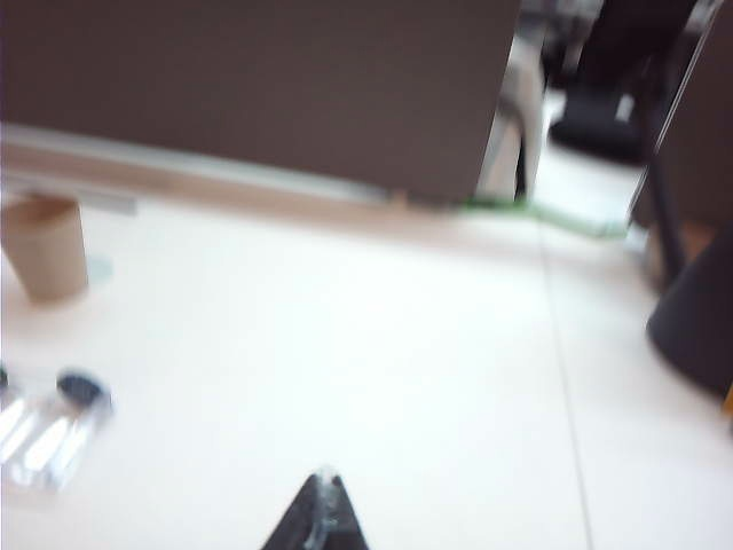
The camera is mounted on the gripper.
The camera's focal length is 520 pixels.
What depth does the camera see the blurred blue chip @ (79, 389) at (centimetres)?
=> 39.2 cm
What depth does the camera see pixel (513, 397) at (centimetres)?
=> 46.5 cm
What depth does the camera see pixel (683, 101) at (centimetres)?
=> 60.1 cm
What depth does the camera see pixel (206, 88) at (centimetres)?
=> 68.5 cm
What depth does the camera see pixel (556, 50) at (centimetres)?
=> 310.8 cm
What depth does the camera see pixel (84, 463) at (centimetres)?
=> 37.1 cm
